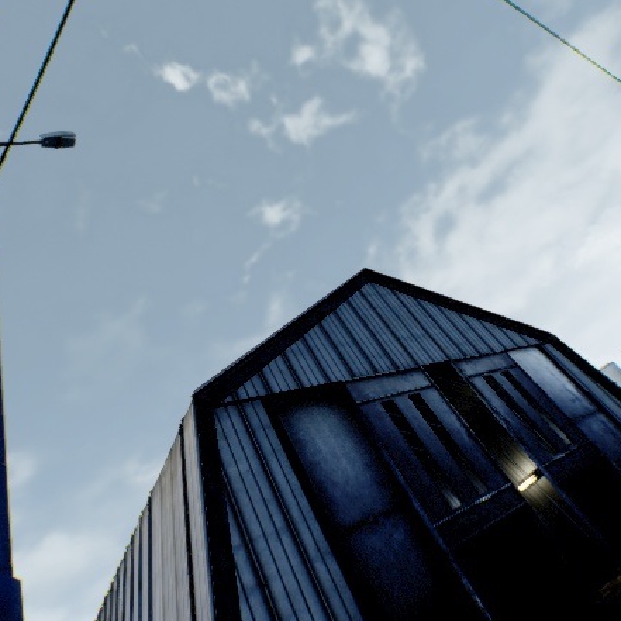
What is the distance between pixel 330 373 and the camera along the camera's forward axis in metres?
17.4

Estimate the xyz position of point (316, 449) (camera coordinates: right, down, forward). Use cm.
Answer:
(23, 450, 1521)

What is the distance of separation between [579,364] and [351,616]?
21990 mm

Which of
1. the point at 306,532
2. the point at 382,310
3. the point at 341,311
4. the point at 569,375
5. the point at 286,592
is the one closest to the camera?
the point at 286,592

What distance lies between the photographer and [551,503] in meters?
30.1

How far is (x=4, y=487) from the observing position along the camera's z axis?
107 inches

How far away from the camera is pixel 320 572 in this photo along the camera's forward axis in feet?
39.2

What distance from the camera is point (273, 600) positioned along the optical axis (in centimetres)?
1105

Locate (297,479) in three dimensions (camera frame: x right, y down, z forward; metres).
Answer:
(-0.32, 4.84, 13.57)

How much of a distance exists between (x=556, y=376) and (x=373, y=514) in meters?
15.6

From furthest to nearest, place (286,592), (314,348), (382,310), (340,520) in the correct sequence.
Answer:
(382,310) → (314,348) → (340,520) → (286,592)

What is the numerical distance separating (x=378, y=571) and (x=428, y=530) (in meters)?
2.05

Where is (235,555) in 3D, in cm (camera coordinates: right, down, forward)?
(-174, 579, 1140)

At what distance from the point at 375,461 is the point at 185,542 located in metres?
6.48

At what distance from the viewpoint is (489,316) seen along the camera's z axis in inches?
1044

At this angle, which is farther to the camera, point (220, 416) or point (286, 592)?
point (220, 416)

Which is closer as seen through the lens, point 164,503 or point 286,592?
point 286,592

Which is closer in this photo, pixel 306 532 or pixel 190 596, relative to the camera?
pixel 190 596

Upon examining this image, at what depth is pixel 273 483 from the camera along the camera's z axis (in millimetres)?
13154

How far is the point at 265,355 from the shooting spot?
54.7ft

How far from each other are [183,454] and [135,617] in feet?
22.9

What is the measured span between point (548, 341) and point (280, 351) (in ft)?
61.2

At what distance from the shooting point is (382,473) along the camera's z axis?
15.6 metres
